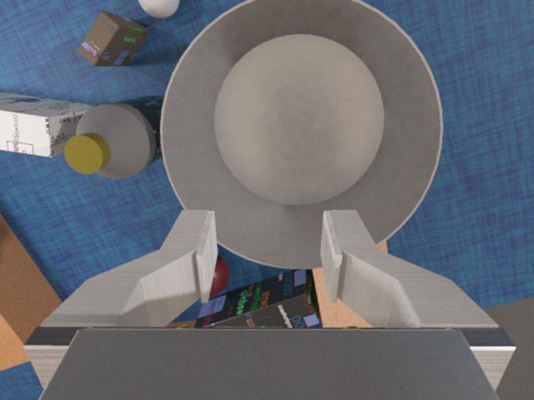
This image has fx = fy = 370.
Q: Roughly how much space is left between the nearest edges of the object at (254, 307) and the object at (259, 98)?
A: 6.5 cm
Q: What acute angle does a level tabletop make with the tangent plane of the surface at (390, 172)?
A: 76 deg
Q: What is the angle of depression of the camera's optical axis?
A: 70 deg
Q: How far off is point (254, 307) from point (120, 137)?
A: 24.1 cm
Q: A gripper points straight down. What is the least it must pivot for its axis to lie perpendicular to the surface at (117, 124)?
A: 57 deg
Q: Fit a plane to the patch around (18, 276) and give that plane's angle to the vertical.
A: 0 deg
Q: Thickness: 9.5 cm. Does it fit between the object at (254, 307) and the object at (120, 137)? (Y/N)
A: Y
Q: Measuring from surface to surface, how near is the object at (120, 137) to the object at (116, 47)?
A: 3.5 cm
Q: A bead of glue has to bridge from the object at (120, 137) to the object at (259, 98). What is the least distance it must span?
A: 1.4 cm
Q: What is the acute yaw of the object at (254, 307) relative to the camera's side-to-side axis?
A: 24 deg
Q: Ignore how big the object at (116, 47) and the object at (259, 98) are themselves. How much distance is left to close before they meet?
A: 7.2 cm
